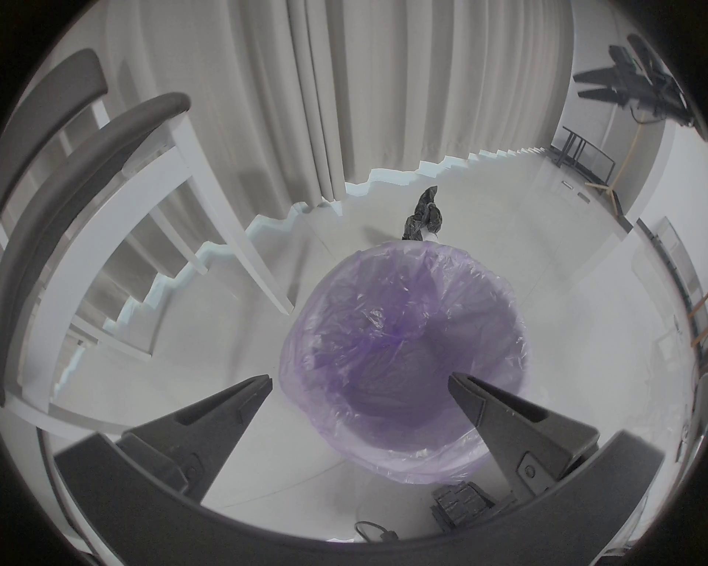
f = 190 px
### Which one is farther, camera-wise: point (228, 251) or point (453, 304)? Tell me briefly.
Point (228, 251).

### How far is point (344, 441) away from point (486, 128)? Tell me briefly.
~58.4 inches

### Distance of point (254, 189) from camera < 40 inches?
Yes.

